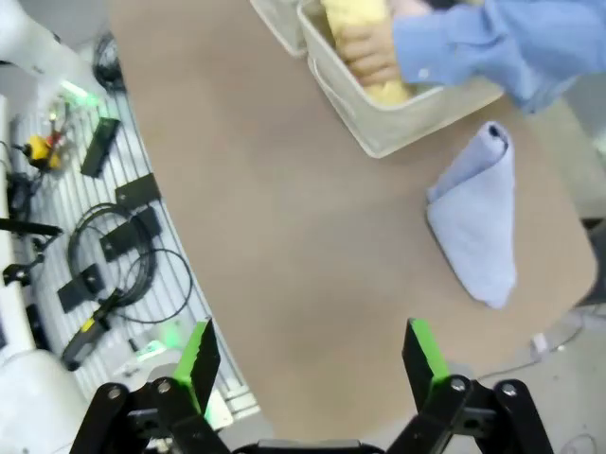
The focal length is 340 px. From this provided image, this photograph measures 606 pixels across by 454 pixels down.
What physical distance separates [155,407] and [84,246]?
0.747 metres

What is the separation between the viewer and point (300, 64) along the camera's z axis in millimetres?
524

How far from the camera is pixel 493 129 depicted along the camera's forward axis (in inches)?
11.66

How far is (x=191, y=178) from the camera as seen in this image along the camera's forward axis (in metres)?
0.519

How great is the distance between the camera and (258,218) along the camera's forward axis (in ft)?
1.635

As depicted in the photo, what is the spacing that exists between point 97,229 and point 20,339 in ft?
1.187

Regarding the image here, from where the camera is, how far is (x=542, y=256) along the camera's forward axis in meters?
0.445

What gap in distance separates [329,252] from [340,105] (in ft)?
0.683

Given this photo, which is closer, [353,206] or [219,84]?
[353,206]

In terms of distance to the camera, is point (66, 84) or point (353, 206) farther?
point (66, 84)

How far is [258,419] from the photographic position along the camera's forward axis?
133.5cm

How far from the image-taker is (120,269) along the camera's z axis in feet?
2.168

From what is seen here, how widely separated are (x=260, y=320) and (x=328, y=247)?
142 mm

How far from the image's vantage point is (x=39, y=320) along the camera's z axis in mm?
670

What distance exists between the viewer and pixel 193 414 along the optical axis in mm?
80

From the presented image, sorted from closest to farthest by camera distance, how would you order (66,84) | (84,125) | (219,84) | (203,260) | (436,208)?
(436,208) → (203,260) → (219,84) → (66,84) → (84,125)

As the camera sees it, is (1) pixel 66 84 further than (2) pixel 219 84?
Yes

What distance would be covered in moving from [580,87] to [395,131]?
6.063 feet

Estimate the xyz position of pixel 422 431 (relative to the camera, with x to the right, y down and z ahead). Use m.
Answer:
(0.029, 0.049, 0.071)

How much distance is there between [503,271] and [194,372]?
0.417 m

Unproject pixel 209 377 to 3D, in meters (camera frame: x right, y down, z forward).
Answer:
(-0.036, 0.055, 0.120)

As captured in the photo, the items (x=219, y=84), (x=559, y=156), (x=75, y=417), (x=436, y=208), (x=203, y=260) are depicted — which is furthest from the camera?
(x=559, y=156)

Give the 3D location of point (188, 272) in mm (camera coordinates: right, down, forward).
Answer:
(-226, 76, 647)
